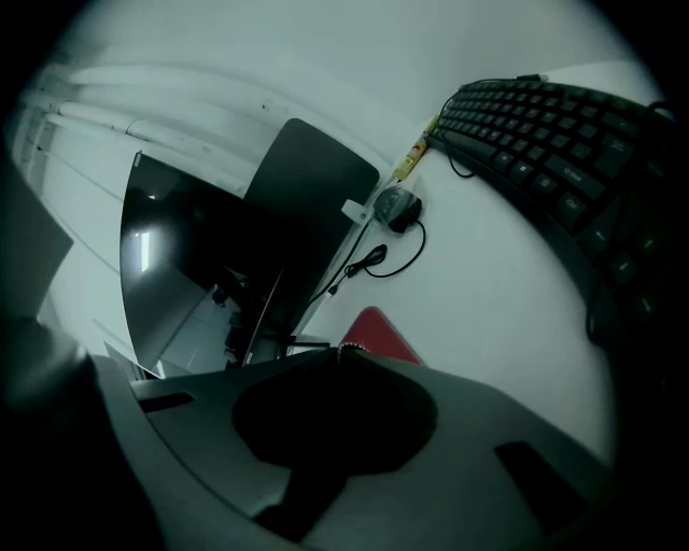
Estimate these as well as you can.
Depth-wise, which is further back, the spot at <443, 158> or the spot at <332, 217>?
spot at <332, 217>
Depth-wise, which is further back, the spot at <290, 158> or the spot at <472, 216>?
spot at <290, 158>
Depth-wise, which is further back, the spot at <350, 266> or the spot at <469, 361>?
spot at <350, 266>
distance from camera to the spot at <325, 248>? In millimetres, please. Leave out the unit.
386
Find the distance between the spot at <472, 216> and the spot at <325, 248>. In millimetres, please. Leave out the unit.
305
